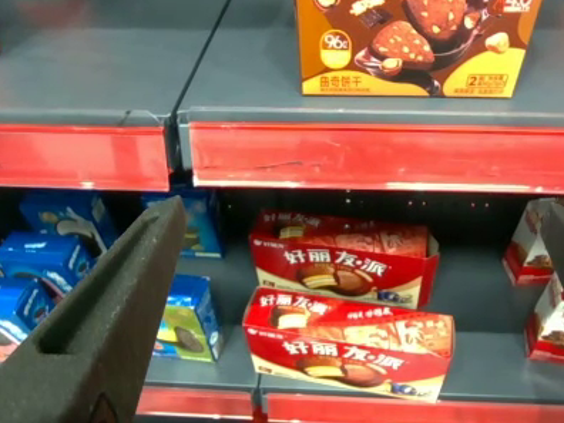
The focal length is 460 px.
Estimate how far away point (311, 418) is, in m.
0.56
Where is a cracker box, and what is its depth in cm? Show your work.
Location: (366, 348)
Endpoints: (244, 328), (451, 361)
Span in pixels = sqrt((451 - 244)**2 + (361 - 328)**2) = 210 px
Physical span ~ 22.8 cm
Distance = focal length * physical span / span in pixels = 460 * 22.8 / 210 = 49.9 cm
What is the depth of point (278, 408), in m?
0.56
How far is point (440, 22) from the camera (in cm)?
25.5
